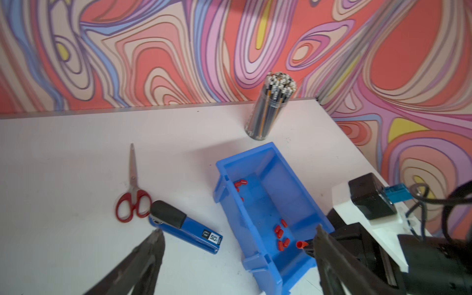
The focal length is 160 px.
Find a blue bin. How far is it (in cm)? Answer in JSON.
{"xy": [277, 198], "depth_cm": 41.1}
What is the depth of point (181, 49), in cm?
44.0
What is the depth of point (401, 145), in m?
0.60
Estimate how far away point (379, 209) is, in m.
0.16
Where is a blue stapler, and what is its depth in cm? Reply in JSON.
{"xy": [168, 218], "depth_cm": 28.9}
